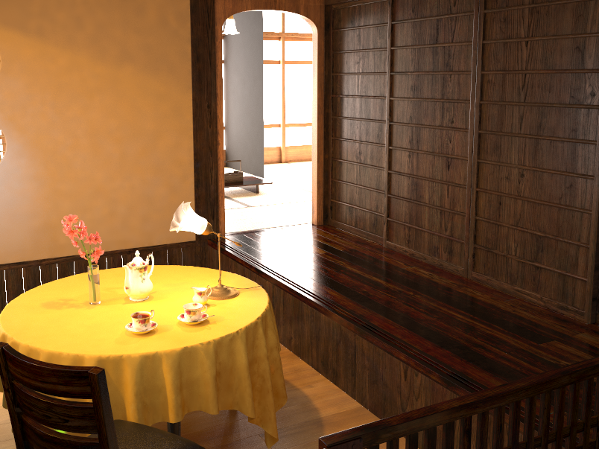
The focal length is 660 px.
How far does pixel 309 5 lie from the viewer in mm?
5699

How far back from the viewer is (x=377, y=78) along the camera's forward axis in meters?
5.33

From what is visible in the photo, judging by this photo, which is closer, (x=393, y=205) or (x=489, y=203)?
(x=489, y=203)

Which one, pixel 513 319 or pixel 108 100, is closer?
pixel 513 319

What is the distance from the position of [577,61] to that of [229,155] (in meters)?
6.88

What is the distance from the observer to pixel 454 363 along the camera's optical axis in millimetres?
3258

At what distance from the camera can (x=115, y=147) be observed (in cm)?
512

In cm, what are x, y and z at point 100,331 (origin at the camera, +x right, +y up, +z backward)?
(-89, -48, -294)

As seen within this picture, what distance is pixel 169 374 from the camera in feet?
9.02

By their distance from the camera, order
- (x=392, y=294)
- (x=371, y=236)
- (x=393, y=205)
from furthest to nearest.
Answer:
(x=371, y=236)
(x=393, y=205)
(x=392, y=294)

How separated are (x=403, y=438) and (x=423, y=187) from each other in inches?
80.5

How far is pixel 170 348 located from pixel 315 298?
1.56 metres

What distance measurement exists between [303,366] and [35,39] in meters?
3.00

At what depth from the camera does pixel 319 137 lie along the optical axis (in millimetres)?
6010

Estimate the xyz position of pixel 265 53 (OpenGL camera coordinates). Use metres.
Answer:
(-0.76, 3.85, -14.68)

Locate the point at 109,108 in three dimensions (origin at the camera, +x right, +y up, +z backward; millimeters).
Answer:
(-1478, 901, -5035)

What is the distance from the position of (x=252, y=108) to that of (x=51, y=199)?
15.0 ft

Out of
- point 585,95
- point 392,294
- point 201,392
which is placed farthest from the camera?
point 392,294

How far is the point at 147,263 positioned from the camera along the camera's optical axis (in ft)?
11.0

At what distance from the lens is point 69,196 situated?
5025 mm

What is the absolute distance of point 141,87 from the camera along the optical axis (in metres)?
5.12

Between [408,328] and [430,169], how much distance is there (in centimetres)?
152

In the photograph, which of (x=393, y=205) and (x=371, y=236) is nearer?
(x=393, y=205)
